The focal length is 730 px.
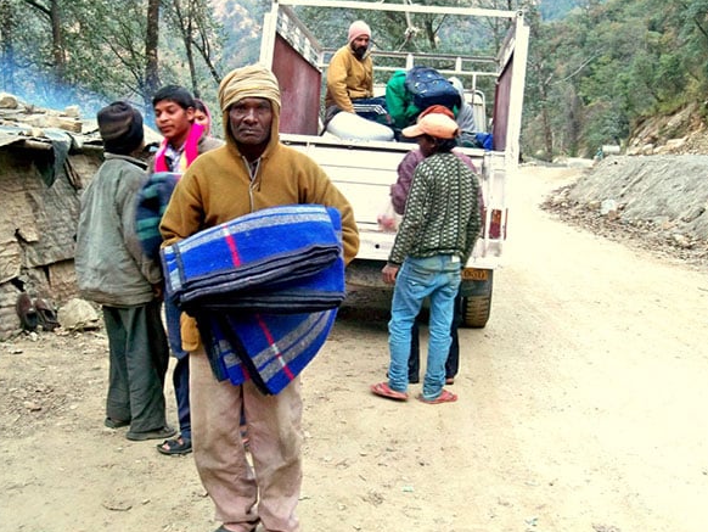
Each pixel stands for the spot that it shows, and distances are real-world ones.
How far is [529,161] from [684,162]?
76.0 feet

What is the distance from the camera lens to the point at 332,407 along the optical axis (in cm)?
461

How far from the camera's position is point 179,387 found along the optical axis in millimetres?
3740

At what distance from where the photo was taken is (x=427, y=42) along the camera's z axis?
2065 centimetres

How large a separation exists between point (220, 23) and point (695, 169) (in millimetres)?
10827

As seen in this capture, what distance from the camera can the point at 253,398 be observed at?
2.70m

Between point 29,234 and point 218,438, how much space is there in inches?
147

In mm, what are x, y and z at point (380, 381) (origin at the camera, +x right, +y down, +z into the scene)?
(184, 814, 5167)

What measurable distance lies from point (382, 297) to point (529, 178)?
67.4ft

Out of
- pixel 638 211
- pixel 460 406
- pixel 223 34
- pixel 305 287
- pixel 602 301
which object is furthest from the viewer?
pixel 223 34

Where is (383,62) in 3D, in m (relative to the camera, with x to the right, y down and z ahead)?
(0.64, -4.37, 15.74)

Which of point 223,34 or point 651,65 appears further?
point 651,65

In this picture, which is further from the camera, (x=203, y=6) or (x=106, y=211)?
(x=203, y=6)

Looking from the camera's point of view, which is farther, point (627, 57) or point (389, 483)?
point (627, 57)

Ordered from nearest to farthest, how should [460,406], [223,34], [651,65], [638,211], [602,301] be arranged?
[460,406]
[602,301]
[638,211]
[223,34]
[651,65]

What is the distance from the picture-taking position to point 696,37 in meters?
28.2

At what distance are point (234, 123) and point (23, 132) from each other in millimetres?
3715

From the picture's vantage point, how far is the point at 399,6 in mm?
7077

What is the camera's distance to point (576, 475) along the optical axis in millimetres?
3708

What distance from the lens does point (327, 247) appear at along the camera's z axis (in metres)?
2.45

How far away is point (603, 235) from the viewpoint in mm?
13066

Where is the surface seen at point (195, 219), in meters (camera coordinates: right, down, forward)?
(-0.57, -0.17, 2.62)

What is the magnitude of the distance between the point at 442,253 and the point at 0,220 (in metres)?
3.33
